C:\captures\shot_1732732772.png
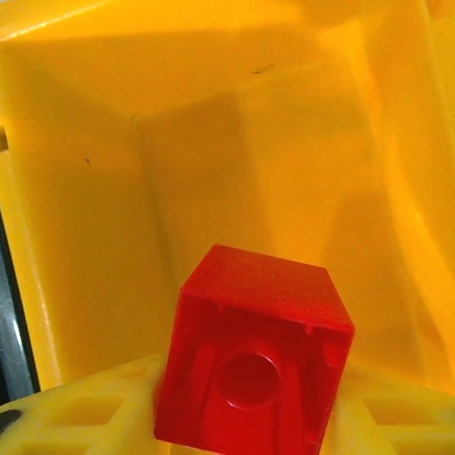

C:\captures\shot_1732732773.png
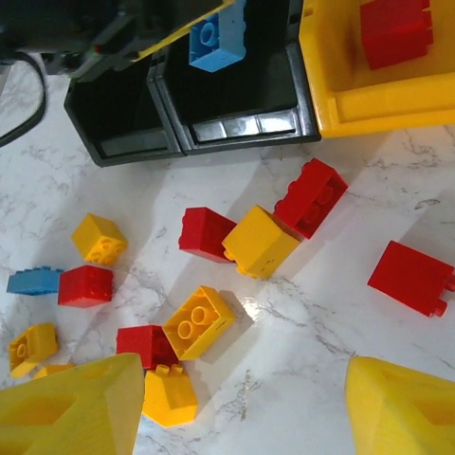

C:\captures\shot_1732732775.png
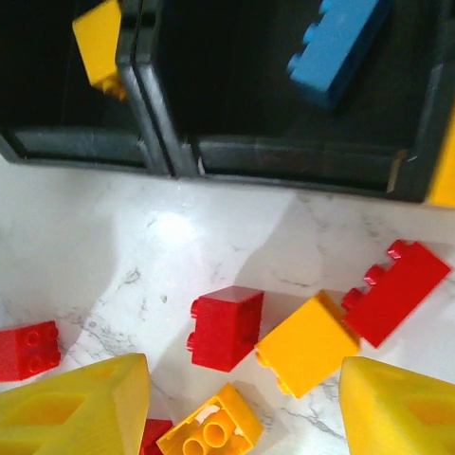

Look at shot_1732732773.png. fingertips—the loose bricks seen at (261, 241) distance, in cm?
16.4 cm.

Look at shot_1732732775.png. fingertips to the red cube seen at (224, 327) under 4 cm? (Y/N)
N.

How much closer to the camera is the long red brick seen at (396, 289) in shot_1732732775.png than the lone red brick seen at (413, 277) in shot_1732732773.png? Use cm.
5.4 cm.

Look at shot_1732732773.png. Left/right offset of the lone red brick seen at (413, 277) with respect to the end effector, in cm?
Right: 9.7 cm.

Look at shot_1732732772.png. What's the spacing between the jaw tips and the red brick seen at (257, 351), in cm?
2.7 cm.

